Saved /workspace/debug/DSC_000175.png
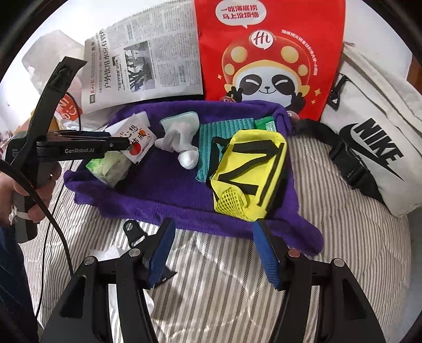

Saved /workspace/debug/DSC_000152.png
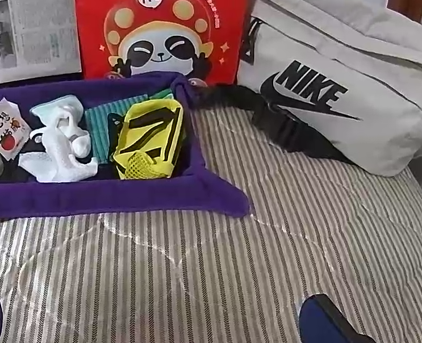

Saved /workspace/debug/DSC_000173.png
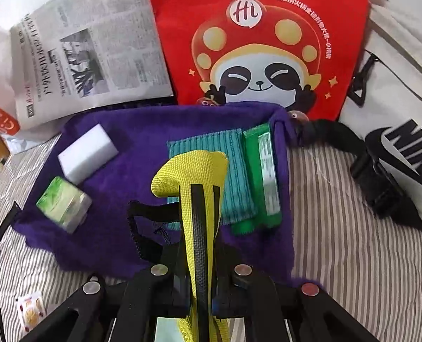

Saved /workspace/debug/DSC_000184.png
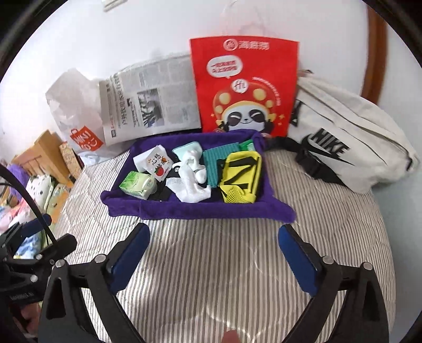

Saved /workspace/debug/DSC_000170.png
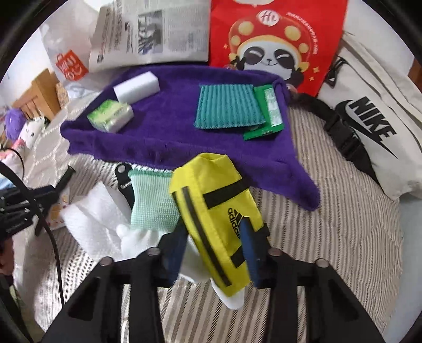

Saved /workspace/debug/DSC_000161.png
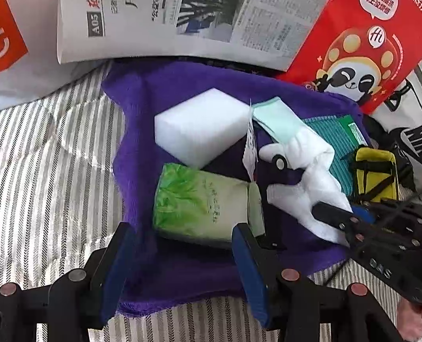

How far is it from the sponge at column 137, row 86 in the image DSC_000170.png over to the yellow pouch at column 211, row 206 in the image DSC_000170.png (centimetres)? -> 25.6
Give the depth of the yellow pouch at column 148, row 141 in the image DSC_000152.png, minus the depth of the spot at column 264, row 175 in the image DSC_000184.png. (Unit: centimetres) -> 6.2
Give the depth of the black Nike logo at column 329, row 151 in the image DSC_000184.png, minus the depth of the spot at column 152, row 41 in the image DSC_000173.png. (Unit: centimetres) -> 7.4
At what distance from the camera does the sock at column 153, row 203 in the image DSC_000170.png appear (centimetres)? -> 12.6
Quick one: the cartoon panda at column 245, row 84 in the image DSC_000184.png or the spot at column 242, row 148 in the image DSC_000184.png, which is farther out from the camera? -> spot at column 242, row 148 in the image DSC_000184.png
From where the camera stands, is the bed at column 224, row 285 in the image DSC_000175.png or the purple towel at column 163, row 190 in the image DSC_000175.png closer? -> bed
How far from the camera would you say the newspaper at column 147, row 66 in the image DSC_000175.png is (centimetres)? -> 23.2
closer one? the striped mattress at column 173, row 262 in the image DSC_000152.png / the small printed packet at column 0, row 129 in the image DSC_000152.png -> striped mattress
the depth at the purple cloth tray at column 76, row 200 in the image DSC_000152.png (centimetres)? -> 32.7
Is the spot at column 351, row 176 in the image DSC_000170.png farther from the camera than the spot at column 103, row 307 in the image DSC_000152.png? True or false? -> false
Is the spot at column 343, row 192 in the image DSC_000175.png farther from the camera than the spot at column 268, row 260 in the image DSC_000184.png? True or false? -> false
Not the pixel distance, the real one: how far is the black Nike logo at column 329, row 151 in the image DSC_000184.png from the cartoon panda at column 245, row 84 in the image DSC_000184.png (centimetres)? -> 23.8
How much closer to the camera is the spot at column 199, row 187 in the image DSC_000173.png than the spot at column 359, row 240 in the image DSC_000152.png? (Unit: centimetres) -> 25.7
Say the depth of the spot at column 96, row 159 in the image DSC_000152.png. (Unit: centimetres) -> 36.1
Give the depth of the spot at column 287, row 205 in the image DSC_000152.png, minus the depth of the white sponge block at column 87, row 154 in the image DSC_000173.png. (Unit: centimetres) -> 12.7
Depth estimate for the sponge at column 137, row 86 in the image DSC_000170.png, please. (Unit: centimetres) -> 22.7
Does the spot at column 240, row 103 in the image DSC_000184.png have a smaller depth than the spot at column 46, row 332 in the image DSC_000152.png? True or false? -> false
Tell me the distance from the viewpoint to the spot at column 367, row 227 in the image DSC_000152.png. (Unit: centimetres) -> 37.1
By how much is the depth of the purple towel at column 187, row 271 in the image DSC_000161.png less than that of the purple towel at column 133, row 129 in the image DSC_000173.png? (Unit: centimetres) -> 15.3
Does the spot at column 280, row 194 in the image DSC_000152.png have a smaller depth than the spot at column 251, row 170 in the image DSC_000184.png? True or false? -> false
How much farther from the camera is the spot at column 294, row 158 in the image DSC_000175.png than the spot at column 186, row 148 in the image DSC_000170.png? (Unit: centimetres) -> 7.8
